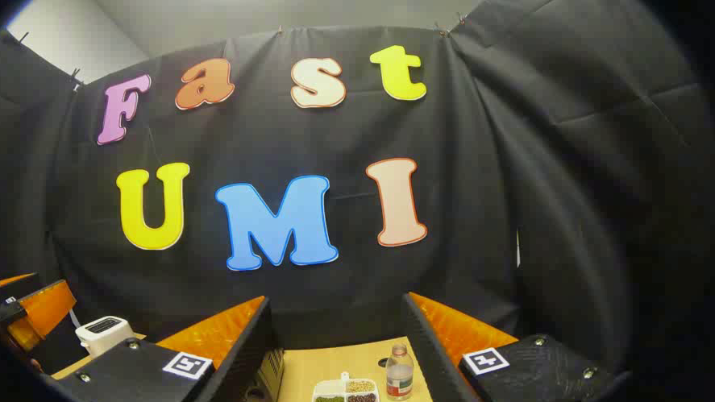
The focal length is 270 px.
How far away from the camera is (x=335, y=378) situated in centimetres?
53.3

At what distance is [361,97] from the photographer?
0.784 meters

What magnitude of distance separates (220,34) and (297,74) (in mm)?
1153

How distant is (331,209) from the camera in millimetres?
738

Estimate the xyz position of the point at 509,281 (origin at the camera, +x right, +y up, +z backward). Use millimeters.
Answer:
(531, -316, -734)

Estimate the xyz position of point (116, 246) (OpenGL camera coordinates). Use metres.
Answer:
(-0.807, -0.193, -0.568)

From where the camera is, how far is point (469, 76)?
2.639 ft

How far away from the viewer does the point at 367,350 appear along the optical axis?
2.201ft

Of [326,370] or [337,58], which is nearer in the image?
[326,370]

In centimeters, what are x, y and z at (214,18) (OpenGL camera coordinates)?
(-99.4, 151.0, -118.6)

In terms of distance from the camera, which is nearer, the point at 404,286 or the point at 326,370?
the point at 326,370

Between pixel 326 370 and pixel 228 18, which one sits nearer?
pixel 326 370

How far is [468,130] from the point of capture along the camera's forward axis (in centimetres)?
79.4

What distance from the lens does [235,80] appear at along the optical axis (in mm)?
709

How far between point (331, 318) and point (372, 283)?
178mm

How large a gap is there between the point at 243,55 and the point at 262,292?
0.928 meters

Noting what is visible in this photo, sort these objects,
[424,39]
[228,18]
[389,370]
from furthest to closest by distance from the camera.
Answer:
[228,18] → [424,39] → [389,370]

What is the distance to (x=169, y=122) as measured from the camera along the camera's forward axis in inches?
25.47

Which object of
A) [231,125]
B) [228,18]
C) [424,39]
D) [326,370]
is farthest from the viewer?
[228,18]

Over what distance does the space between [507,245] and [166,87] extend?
4.438ft

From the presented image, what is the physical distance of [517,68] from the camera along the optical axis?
59.5 centimetres

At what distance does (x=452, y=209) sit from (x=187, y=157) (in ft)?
2.814

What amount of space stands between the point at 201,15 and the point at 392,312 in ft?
7.886
